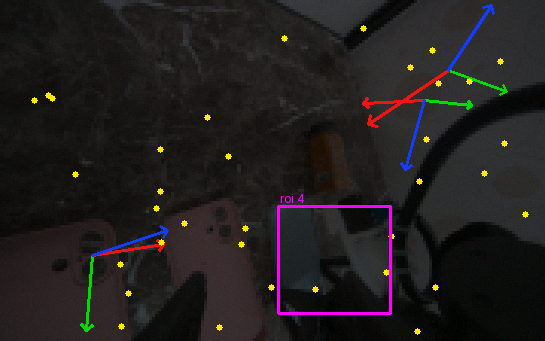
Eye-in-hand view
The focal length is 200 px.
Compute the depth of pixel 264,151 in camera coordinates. 27.0cm.
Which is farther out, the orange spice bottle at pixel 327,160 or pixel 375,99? It's pixel 375,99.
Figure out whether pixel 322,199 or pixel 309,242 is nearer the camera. That would be pixel 309,242.
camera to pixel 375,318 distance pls Pixel 375,318 sits about 6.6cm away.
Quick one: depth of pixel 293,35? It's 37.3cm away.
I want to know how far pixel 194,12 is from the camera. The camera is 24.6cm from pixel 194,12.
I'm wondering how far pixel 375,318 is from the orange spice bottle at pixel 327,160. Just about 24.4cm.
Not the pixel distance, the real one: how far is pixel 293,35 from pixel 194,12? They're about 19.5cm apart.
